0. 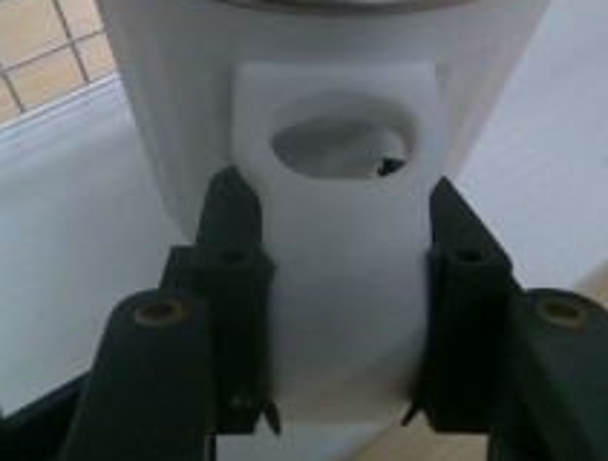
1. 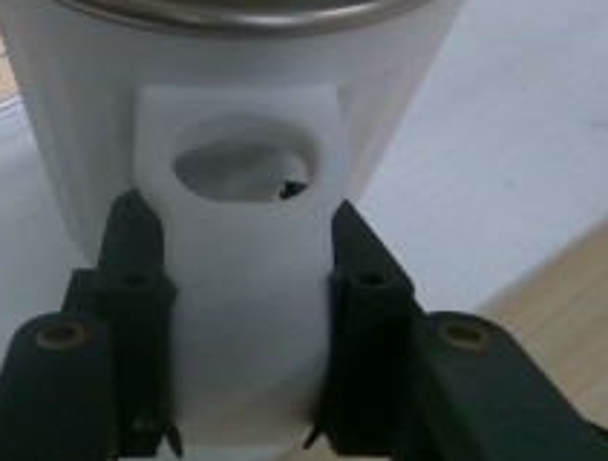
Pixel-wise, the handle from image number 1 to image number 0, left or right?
right
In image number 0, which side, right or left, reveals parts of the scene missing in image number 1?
left
